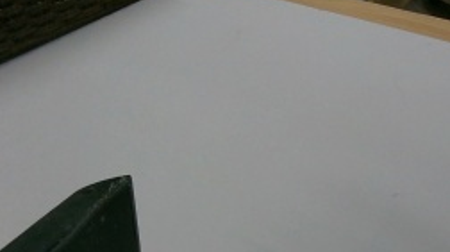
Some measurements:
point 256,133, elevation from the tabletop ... 0.000 metres
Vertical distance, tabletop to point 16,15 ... 0.039 metres
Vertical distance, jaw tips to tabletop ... 0.113 metres
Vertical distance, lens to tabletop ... 0.197 metres
